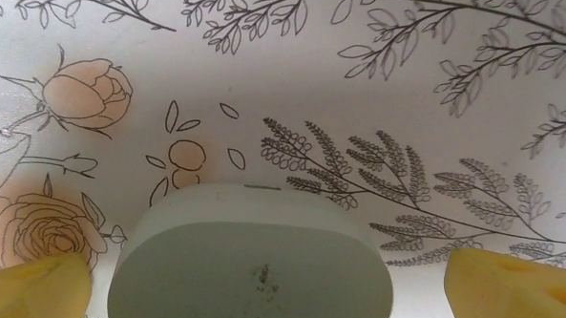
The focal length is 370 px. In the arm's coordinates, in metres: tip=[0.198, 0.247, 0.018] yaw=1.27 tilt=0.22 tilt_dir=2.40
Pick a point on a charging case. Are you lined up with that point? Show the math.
Charging case: pixel (251, 279)
Where the gripper would land: (268, 267)
Gap right in the picture: about -0.005 m
Gap up in the picture: about 0.009 m (as if seen from straight overhead; perspective puts the point's pixel below the landing spot)
Picture right, in the arm's axes = (cos(yaw), sin(yaw)) = (cos(1.27), sin(1.27)) = (0.296, 0.955)
Picture up, in the arm's axes = (-sin(yaw), cos(yaw)) = (-0.955, 0.296)
Move = gap right * picture right + gap up * picture up = -0.005 * (0.296, 0.955) + 0.009 * (-0.955, 0.296) = (-0.010, -0.002) m
Goal = tip + move = (0.198, 0.247) + (-0.010, -0.002) = (0.188, 0.245) m
Distance to move = sqrt((-0.010)^2 + (-0.002)^2) = 0.010 m
Lined up (within 0.02 m)? 0.010 < 0.02, so yes
